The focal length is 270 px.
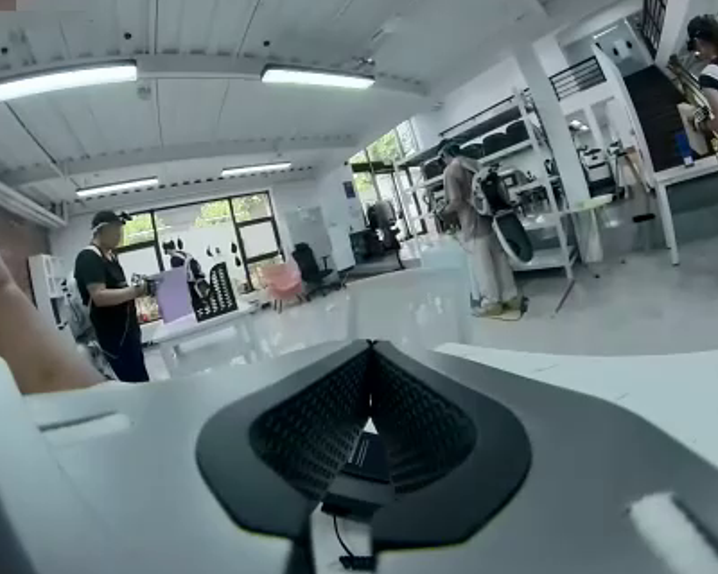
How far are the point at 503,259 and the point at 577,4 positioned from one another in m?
2.916

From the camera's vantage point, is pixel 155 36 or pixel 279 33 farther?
pixel 279 33

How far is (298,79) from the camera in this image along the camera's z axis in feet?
6.310

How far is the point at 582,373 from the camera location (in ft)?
1.210

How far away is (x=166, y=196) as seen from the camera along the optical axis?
4.216m

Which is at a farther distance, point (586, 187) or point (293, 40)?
point (586, 187)

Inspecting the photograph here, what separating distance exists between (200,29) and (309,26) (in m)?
0.935

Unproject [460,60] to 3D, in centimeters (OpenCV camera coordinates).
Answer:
(133.7, -288.4, 255.1)

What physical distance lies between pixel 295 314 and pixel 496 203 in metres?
3.575

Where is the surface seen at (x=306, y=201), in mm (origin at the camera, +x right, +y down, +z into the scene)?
(-1048, -1614, 5017)

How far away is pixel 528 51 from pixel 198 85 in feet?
12.135

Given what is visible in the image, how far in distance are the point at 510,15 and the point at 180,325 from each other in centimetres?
416.9

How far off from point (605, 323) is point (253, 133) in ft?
15.372

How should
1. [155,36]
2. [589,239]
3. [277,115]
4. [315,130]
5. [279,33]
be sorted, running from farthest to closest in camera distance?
1. [315,130]
2. [277,115]
3. [589,239]
4. [279,33]
5. [155,36]

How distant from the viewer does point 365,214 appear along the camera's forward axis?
5.257 metres

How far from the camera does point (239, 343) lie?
175.9 centimetres

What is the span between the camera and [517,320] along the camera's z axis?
7.099ft

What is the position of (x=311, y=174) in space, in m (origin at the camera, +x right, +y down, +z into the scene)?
(-0.958, -2.140, 4.909)

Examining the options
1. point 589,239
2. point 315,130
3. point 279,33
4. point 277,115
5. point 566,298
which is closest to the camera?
point 279,33

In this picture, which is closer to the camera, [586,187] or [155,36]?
[155,36]

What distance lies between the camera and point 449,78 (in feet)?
9.151

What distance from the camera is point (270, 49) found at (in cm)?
179.1

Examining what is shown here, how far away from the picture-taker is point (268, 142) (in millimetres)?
3878
